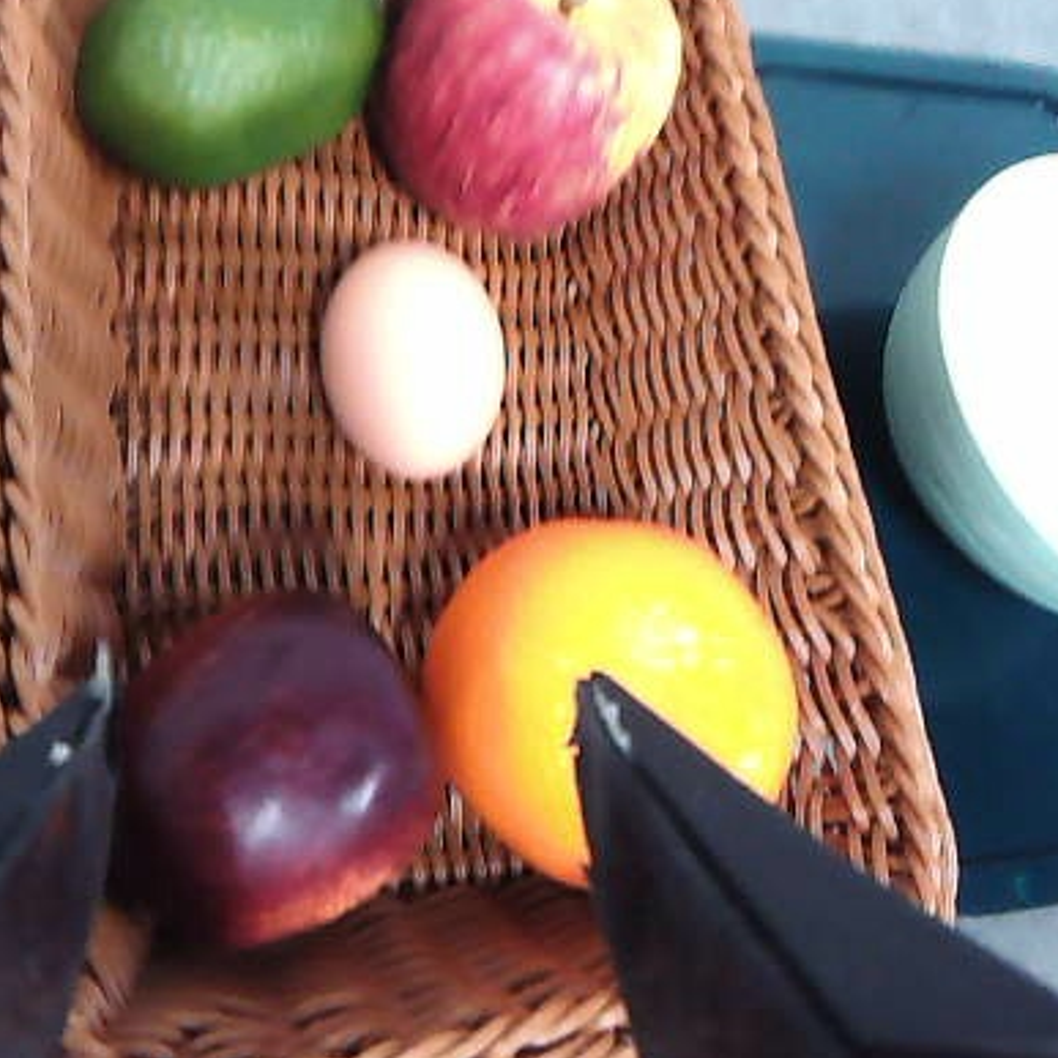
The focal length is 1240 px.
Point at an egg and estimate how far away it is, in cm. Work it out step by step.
Location: (414, 362)
Edges: (412, 241), (412, 479)
Span in pixels = 479 - 241 = 238 px
Actual span ≈ 5.8 cm
Depth = focal length × actual span / span in pixels = 1240 × 5.8 / 238 = 30.2 cm
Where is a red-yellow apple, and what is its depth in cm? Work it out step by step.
Location: (534, 64)
Edges: (401, 17), (648, 141)
Span in pixels = √((648 - 401)² + (141 - 17)²) = 276 px
Actual span ≈ 6.8 cm
Depth = focal length × actual span / span in pixels = 1240 × 6.8 / 276 = 30.6 cm
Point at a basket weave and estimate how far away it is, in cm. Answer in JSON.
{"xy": [157, 471], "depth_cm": 29.5}
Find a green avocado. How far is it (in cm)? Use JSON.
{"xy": [231, 61], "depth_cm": 28.1}
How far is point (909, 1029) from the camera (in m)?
0.07
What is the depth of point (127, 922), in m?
0.23
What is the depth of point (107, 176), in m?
0.31
